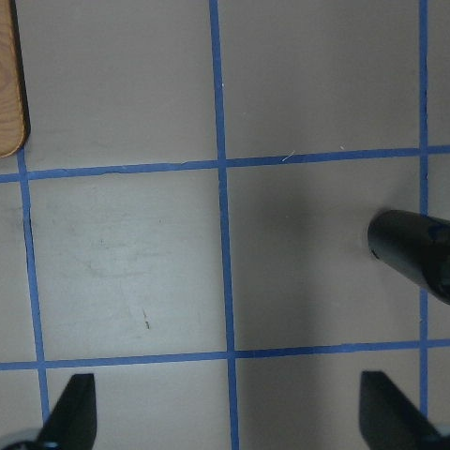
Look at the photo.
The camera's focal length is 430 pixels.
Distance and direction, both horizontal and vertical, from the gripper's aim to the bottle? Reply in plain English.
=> Approximately 20.2 centimetres to the right and 1.2 centimetres up.
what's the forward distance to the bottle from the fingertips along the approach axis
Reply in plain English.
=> The bottle is 21.5 centimetres ahead.
